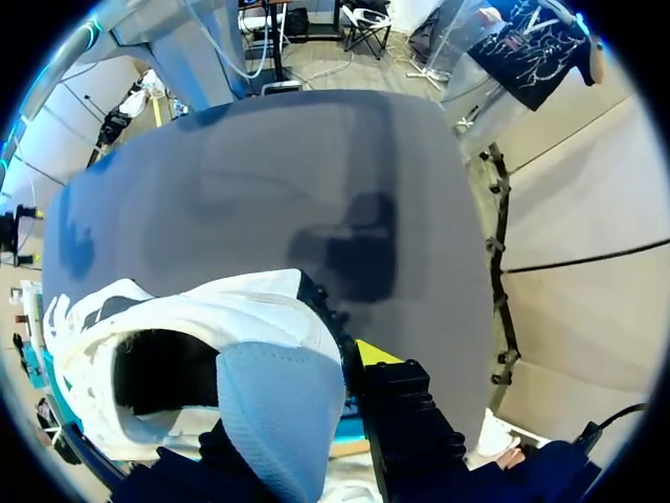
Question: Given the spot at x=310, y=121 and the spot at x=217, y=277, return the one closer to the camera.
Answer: The spot at x=217, y=277.

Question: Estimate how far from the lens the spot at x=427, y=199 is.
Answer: 16.0 inches.

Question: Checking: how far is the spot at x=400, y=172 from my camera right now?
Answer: 16.1 inches.

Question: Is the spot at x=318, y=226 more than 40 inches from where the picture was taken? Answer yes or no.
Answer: No.

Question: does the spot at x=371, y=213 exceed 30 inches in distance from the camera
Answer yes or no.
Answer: No.

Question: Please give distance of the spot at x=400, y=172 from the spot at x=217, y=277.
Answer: 15.9 inches.

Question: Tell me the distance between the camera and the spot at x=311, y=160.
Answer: 15.7 inches.

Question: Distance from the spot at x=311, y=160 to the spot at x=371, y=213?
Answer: 6.0 inches.

